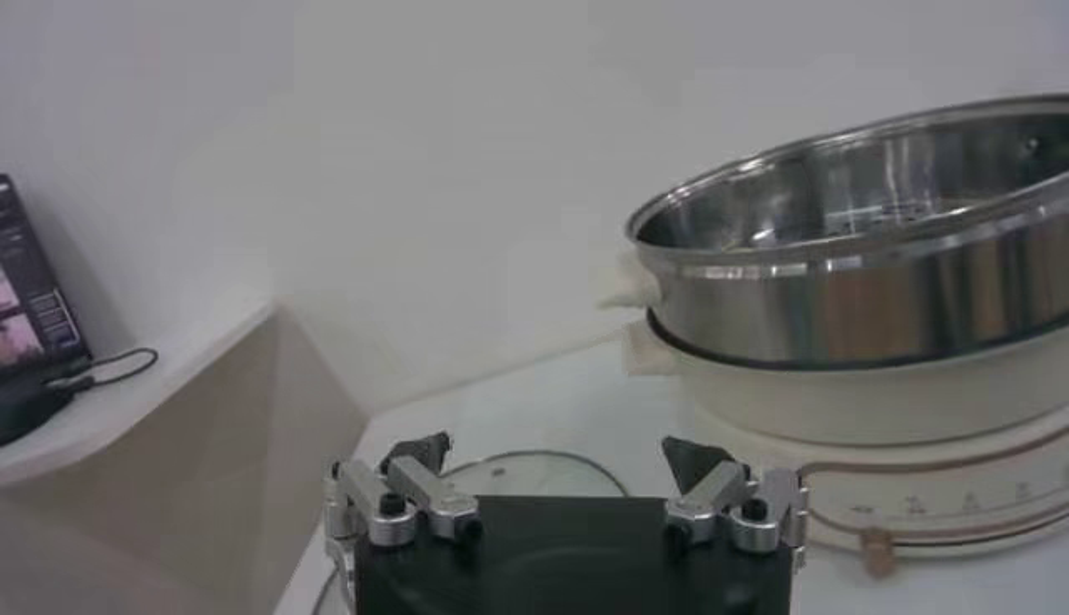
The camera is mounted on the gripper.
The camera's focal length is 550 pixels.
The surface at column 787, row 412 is 12 cm above the work surface.
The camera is 35 cm above the work surface.
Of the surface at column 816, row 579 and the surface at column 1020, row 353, the surface at column 1020, row 353 is higher.
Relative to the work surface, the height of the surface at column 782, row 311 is 19 cm.
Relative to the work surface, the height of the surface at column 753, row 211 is 18 cm.
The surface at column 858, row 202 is 16 cm above the work surface.
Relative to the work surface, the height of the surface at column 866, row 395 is 14 cm.
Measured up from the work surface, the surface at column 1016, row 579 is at 0 cm.
